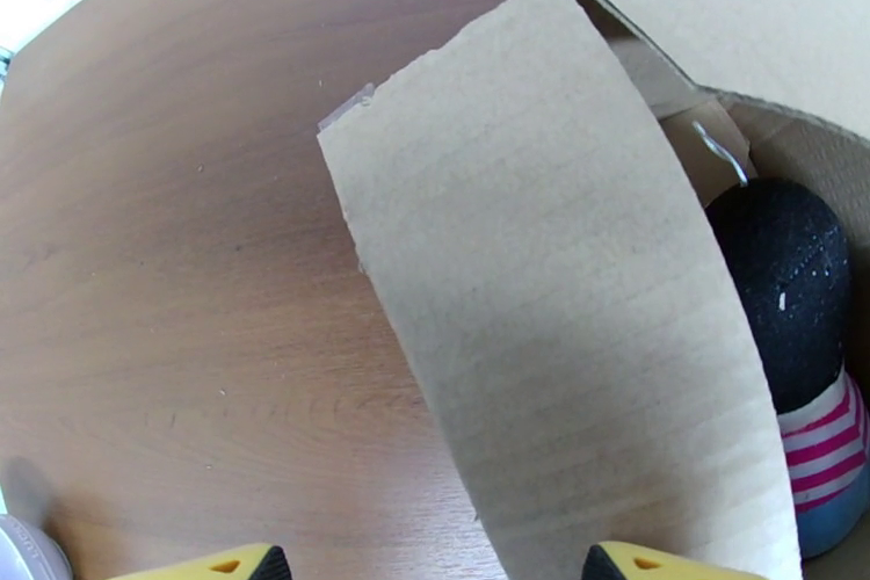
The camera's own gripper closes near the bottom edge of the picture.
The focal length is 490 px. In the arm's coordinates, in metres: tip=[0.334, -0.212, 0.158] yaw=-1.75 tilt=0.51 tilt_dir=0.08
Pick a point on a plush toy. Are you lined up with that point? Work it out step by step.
Plush toy: at (829, 430)
Where the gripper would land: (485, 425)
Gap right in the picture ≈ 0.145 m
Gap up in the picture ≈ 0.006 m
Picture right, in the arm's axes = (cos(yaw), sin(yaw)) = (cos(-1.75), sin(-1.75)) = (-0.178, -0.984)
Picture up, in the arm's axes = (-sin(yaw), cos(yaw)) = (0.984, -0.178)
Move = gap right * picture right + gap up * picture up = 0.145 * (-0.178, -0.984) + 0.006 * (0.984, -0.178) = (-0.020, -0.144) m
New position = tip + move = (0.334, -0.212) + (-0.020, -0.144) = (0.314, -0.356) m
Length of the move = sqrt((-0.020)^2 + (-0.144)^2) = 0.145 m
Lined up (within 0.02 m)? 0.145 >= 0.02, so no
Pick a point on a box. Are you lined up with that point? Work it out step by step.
Box: at (523, 179)
Where the gripper would land: (485, 425)
Gap right in the picture ≈ 0.014 m
Gap up in the picture ≈ 0.078 m
Picture right, in the arm's axes = (cos(yaw), sin(yaw)) = (cos(-1.75), sin(-1.75)) = (-0.178, -0.984)
Picture up, in the arm's axes = (-sin(yaw), cos(yaw)) = (0.984, -0.178)
Move = gap right * picture right + gap up * picture up = 0.014 * (-0.178, -0.984) + 0.078 * (0.984, -0.178) = (0.074, -0.028) m
New position = tip + move = (0.334, -0.212) + (0.074, -0.028) = (0.408, -0.240) m
Length of the move = sqrt(0.074^2 + (-0.028)^2) = 0.079 m
Lined up (within 0.02 m)? 0.079 >= 0.02, so no
